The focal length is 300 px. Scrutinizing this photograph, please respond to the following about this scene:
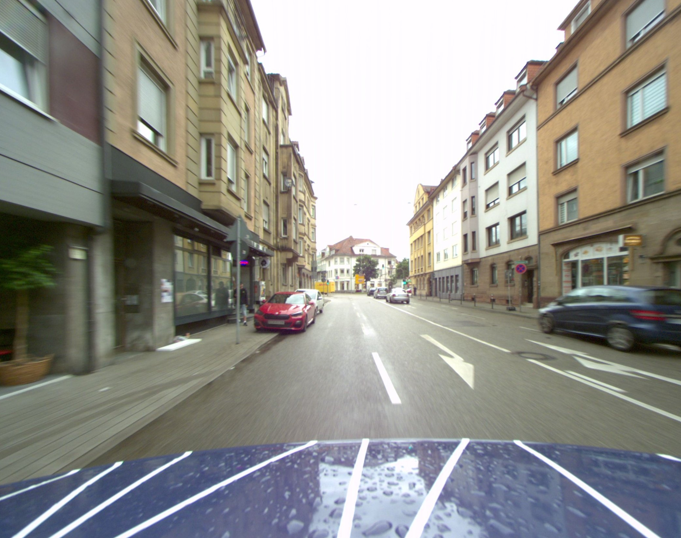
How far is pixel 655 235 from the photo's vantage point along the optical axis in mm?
10567

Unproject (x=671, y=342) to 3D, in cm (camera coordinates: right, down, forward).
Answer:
(640, 140, 505)

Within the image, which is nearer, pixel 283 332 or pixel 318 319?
pixel 283 332

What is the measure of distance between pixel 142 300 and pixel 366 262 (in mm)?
69716

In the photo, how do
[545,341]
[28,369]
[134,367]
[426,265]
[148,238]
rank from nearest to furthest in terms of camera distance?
[28,369] < [134,367] < [148,238] < [545,341] < [426,265]

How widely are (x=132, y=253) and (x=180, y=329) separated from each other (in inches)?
106

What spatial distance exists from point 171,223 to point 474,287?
25874 millimetres

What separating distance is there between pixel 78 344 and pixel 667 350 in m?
11.2

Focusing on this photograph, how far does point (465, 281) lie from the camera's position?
29602 millimetres

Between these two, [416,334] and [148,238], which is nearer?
[148,238]

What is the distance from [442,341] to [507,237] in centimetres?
1690

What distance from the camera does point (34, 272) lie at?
17.3ft

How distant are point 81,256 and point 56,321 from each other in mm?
1186

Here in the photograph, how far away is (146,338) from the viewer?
7.45 metres

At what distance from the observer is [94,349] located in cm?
588

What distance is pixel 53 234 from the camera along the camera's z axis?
18.0 ft

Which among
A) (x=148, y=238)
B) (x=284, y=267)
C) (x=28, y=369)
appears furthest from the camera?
(x=284, y=267)

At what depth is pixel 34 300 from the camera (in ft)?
17.8

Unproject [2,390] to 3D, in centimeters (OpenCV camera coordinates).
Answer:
(-502, 185, 480)

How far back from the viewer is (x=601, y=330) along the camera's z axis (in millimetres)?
6747

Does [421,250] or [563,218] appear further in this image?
[421,250]

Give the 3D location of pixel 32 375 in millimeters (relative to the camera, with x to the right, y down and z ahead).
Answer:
(-4793, 1692, 5002)

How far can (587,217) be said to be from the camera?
14.0 metres
